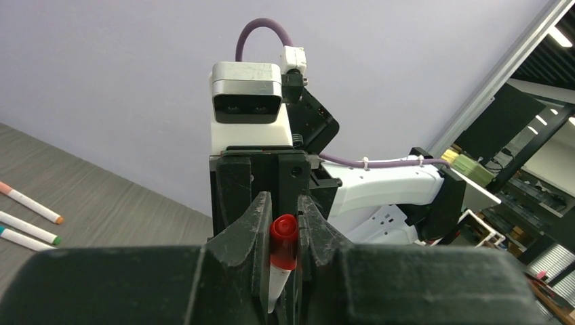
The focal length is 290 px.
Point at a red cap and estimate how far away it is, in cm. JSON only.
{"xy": [284, 226], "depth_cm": 12.2}
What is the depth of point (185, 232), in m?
0.639
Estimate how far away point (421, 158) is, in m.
0.432
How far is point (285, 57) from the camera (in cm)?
19.6
